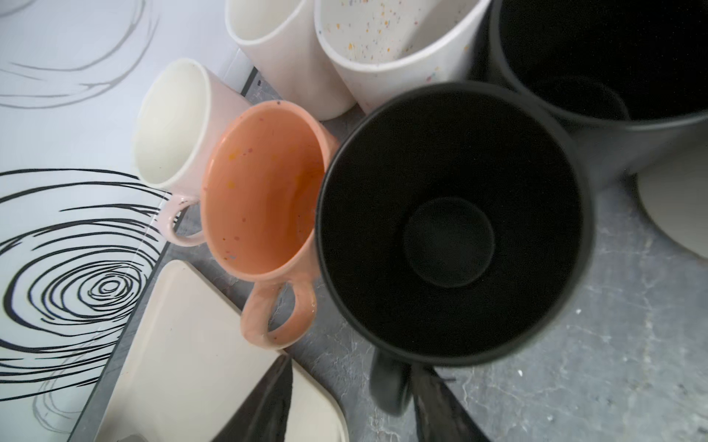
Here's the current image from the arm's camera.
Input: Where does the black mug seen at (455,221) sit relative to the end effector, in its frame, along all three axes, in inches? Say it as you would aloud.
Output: Right by three inches / up by one inch / forward by four inches
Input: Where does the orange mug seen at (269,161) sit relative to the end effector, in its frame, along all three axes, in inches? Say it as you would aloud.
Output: Left by two inches / up by two inches / forward by four inches
